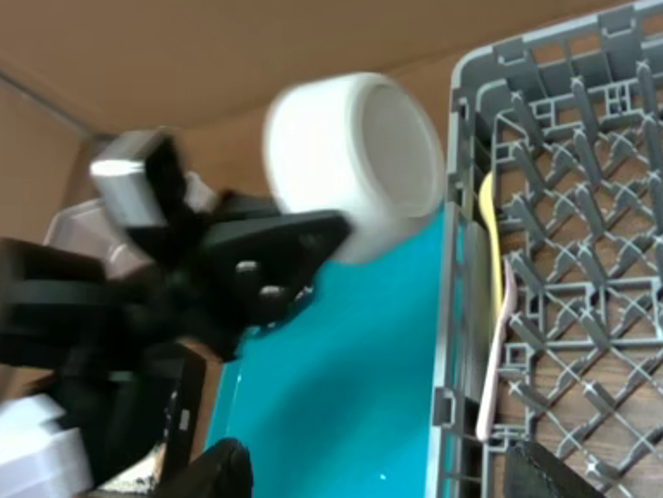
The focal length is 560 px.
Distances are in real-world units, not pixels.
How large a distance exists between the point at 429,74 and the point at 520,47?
0.20 metres

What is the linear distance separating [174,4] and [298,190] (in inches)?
21.27

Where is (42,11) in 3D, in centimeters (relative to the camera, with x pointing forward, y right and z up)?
(80.7, -39.7, 32.7)

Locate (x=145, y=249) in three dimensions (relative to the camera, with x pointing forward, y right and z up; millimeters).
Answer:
(324, -104, 0)

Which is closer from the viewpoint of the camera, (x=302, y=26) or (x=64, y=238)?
(x=302, y=26)

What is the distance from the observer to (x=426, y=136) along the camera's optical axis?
337 mm

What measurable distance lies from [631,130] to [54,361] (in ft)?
1.64

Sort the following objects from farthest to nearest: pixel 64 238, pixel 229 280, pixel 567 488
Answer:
pixel 64 238
pixel 229 280
pixel 567 488

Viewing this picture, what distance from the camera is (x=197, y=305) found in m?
0.31

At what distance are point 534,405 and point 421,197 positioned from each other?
0.22 metres

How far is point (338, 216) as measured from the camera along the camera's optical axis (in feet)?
0.98

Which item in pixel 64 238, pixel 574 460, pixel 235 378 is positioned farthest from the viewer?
pixel 64 238

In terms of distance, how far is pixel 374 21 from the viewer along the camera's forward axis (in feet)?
2.25

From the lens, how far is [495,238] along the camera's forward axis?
0.50m

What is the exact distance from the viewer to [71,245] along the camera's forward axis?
0.89 meters

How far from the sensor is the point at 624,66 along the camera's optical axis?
50.7cm

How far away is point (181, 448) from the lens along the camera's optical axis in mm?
662

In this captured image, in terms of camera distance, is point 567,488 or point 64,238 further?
point 64,238

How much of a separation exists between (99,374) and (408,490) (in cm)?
29.4

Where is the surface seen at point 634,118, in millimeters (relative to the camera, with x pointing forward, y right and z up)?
(504, 285, 123)

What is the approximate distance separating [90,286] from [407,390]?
0.32 metres

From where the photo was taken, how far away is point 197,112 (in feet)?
3.17

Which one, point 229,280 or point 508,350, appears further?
point 508,350
